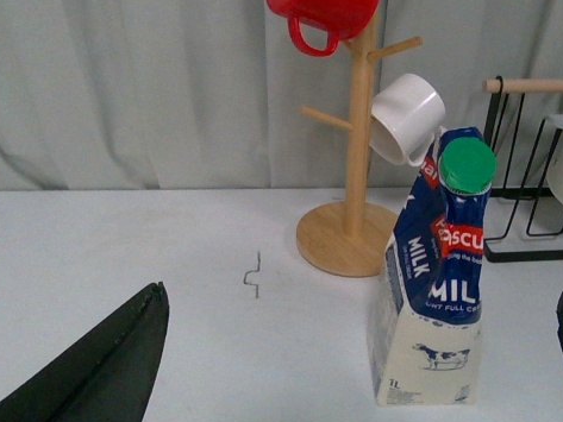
How far do the fingertips need to slide left or right to match up with the small white mug at x=407, y=109?
Answer:
right: 83 mm
how far from the wooden mug tree at x=343, y=234 are the gripper tips right now
Answer:
416 mm
Ignoring left-right and up-down, how far ahead of the fingers along the gripper's pointing direction is the small white mug at x=407, y=109?
Answer:
345 mm
